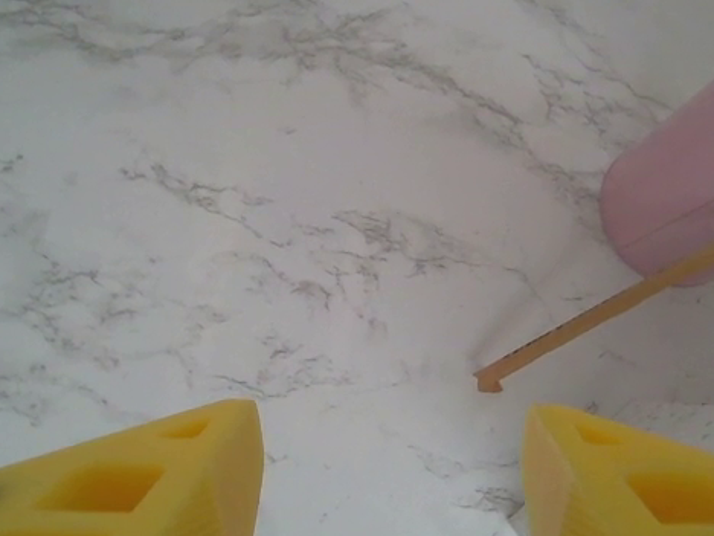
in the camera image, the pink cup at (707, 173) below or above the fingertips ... above
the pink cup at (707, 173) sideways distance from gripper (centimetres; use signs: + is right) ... 15.6
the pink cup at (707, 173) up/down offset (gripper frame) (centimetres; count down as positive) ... 4.0
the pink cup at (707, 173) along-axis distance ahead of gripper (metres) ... 0.214
